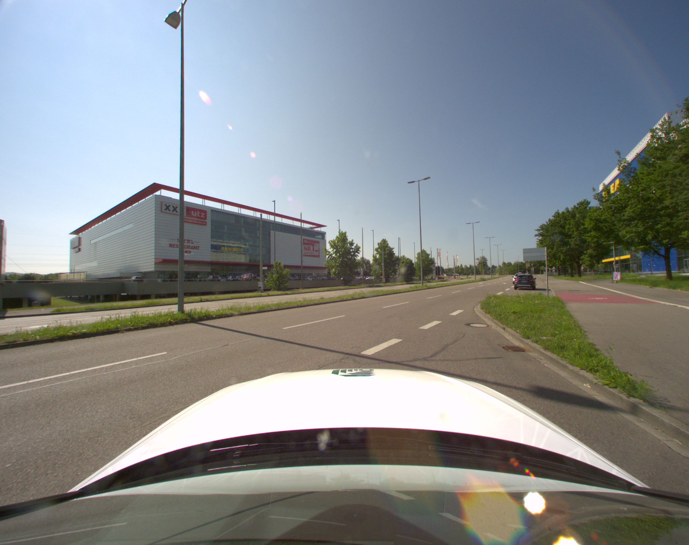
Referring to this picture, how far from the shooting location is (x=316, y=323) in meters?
8.61

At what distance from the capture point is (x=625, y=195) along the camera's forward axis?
23.0 metres

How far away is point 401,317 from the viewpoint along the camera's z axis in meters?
9.52

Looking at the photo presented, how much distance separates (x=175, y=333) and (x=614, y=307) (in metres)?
15.8

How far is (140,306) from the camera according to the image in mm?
18894

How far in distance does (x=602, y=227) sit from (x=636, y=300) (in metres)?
26.9

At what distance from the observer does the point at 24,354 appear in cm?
549

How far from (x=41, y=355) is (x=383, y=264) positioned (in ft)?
176

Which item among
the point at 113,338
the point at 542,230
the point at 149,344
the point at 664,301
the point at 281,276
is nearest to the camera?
the point at 149,344

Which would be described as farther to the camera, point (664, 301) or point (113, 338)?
point (664, 301)

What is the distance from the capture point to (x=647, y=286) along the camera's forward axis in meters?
21.1

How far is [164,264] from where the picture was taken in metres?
73.9

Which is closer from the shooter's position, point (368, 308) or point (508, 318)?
point (508, 318)

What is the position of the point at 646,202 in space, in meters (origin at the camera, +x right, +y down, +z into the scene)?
(26.92, -6.13, 23.34)

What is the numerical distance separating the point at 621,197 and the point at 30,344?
128 ft

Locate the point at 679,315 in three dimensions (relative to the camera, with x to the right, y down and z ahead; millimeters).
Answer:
(9921, 1323, 7750)

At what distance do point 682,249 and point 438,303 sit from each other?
37.7 meters

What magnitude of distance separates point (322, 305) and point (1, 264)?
22.4 meters

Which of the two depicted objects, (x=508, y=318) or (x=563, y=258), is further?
(x=563, y=258)

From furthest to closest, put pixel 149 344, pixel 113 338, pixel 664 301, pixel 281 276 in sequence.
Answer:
pixel 281 276, pixel 664 301, pixel 113 338, pixel 149 344

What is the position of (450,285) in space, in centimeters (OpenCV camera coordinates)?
(1345, 190, 3416)

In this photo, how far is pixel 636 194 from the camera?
22.6 metres

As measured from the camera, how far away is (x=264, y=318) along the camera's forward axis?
9901mm
